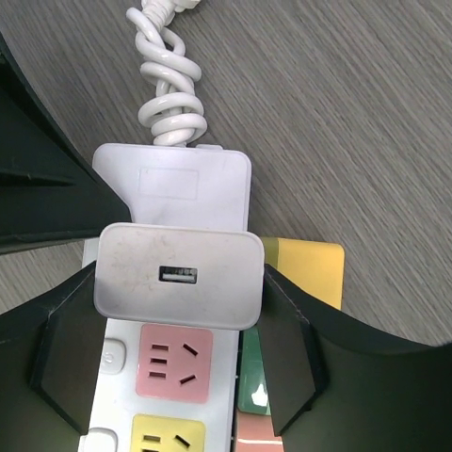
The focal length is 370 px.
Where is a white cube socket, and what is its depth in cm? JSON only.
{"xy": [185, 277], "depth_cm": 11.5}
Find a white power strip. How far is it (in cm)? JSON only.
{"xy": [209, 198], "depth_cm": 17.4}
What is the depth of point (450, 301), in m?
0.190
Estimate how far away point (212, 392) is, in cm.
16.7
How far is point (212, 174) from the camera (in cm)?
17.5
